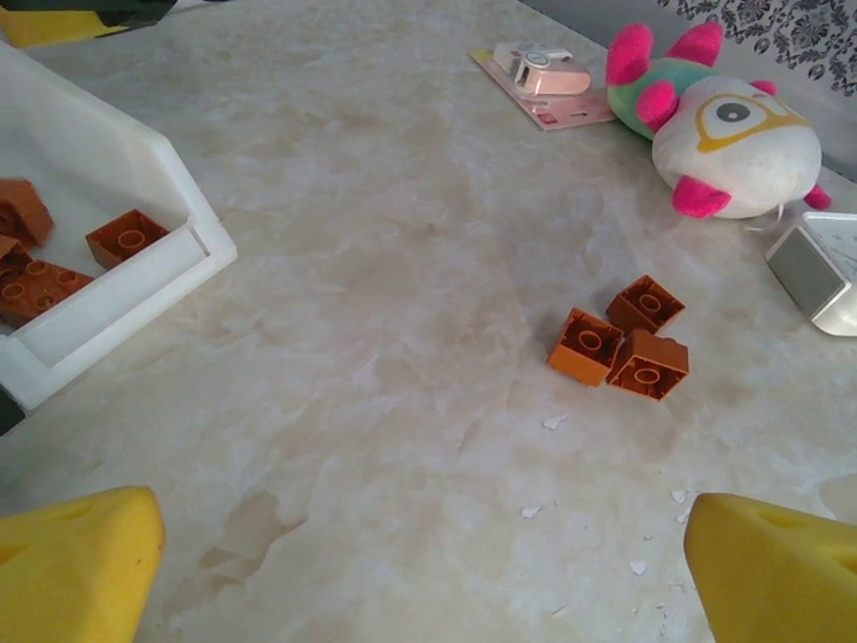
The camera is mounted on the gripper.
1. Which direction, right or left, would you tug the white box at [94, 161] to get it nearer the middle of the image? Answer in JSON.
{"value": "right"}
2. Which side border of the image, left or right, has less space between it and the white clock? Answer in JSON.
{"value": "right"}
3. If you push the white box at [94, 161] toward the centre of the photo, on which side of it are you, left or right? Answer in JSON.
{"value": "left"}
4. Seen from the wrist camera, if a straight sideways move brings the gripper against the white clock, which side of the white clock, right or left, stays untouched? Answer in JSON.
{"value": "right"}
